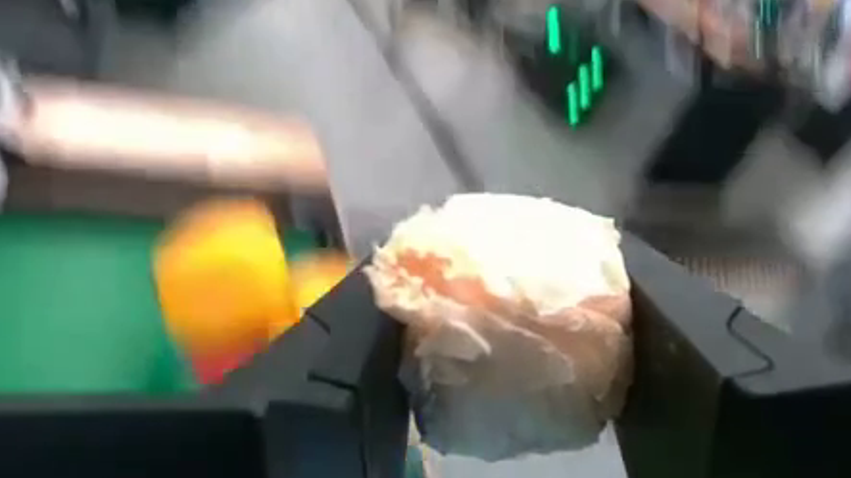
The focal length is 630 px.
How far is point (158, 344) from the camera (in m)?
0.480
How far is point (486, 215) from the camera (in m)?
0.095
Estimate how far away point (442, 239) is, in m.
0.090
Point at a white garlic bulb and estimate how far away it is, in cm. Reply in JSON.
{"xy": [510, 319], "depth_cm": 8.1}
